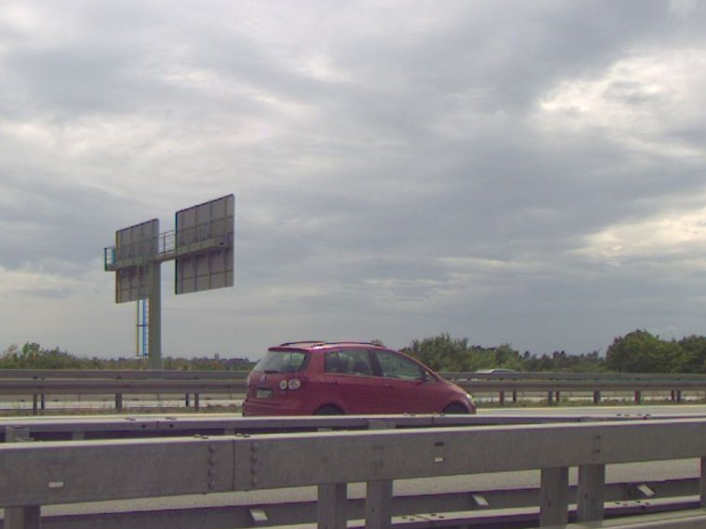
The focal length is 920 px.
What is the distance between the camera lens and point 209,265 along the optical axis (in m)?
44.9

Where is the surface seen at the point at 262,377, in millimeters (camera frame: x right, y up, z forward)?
(-1323, -1584, 13346)

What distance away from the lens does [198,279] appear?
150 feet

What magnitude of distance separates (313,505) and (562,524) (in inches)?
53.5

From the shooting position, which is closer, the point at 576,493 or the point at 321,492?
the point at 321,492

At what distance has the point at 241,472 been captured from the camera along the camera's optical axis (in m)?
3.21

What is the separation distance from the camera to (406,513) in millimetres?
4399

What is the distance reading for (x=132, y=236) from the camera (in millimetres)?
52223

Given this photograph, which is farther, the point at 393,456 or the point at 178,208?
the point at 178,208

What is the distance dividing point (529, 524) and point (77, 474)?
2269mm

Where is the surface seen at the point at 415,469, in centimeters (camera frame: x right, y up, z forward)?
(24, -78, 371)

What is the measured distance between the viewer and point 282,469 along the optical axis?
332 cm

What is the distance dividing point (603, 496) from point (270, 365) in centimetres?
884

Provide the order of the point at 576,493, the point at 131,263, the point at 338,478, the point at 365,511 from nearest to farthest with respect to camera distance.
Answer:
the point at 338,478, the point at 365,511, the point at 576,493, the point at 131,263

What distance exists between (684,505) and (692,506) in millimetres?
41

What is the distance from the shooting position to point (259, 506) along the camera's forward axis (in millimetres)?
4221

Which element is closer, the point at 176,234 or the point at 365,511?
the point at 365,511

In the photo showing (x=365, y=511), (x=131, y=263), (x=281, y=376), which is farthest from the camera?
(x=131, y=263)

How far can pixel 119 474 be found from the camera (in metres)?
2.91

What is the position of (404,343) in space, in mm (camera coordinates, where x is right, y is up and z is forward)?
(3667, -5787, 71457)

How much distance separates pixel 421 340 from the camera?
71.4m

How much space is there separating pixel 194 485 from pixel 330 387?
11106 mm

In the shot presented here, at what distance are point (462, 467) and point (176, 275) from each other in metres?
44.7
